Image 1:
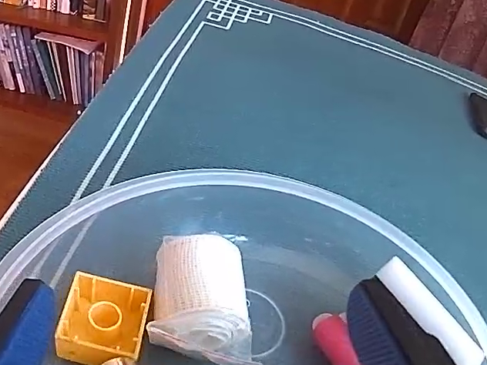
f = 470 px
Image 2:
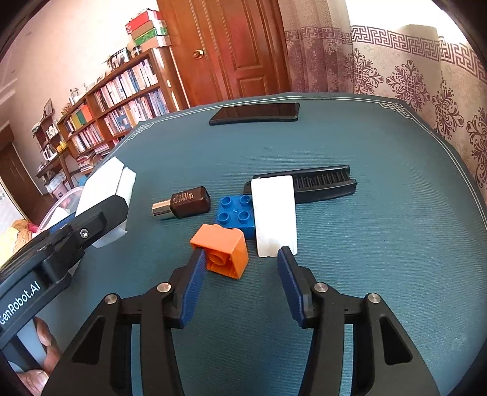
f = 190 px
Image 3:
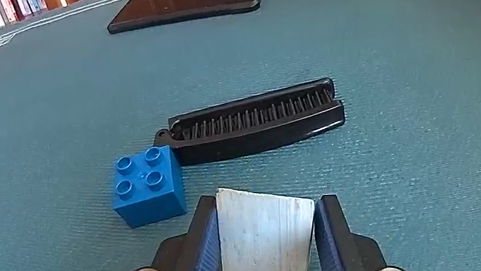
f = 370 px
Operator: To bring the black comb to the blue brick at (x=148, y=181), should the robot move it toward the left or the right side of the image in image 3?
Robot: Left
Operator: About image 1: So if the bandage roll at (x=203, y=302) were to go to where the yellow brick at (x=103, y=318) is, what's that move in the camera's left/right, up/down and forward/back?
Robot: Left: 0.037 m, down: 0.008 m, forward: 0.000 m
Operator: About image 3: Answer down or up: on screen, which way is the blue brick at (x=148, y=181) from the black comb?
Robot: Down
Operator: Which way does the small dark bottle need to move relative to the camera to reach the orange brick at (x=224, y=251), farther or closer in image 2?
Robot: Closer
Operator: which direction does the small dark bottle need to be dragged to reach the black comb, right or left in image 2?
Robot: Right
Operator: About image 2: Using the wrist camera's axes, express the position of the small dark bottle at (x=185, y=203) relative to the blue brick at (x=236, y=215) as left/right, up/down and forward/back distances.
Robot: Left: 0.046 m, up: 0.009 m, forward: 0.023 m
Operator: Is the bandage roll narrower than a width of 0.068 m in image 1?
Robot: Yes
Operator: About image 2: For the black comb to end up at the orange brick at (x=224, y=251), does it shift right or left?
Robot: Left
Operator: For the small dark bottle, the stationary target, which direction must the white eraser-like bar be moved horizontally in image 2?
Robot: Left
